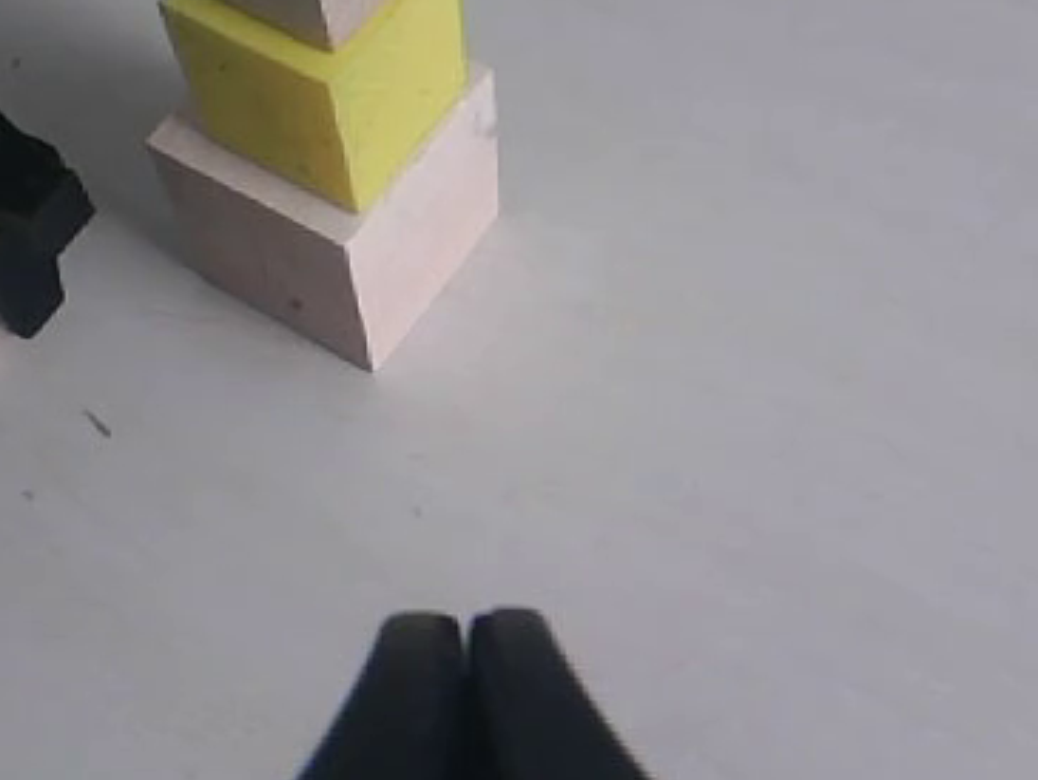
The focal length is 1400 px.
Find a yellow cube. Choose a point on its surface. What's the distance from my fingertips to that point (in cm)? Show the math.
Where the fingertips would meet: at (467, 723), depth ~ 12.0 cm
Yellow cube: at (328, 118), depth ~ 39.0 cm
Ahead = object depth - fingertip depth = 39.0 - 12.0 = 27.0 cm
Right of the fingertips ~ -3.5 cm
Down from the fingertips ~ -9.2 cm
Total distance = sqrt(ahead**2 + right**2 + down**2) = sqrt(27.0**2 + (-3.5)**2 + (-9.2)**2) = 28.7 cm
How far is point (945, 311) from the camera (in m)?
0.49
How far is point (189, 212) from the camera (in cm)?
47.5
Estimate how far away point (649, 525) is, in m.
0.45
